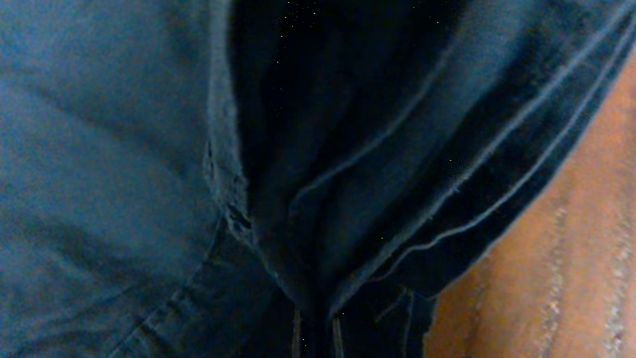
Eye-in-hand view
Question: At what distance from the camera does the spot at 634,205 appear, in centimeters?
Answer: About 6.9 centimeters.

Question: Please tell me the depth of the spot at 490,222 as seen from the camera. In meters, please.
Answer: Roughly 0.080 meters from the viewpoint.

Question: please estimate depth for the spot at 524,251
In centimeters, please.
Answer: Looks like 7.7 centimeters.

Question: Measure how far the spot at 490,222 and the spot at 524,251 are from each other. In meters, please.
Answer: I'd say 0.010 meters.

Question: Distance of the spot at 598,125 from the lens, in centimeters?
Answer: 7.2 centimeters, roughly.

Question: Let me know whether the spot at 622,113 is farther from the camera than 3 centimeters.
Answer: yep

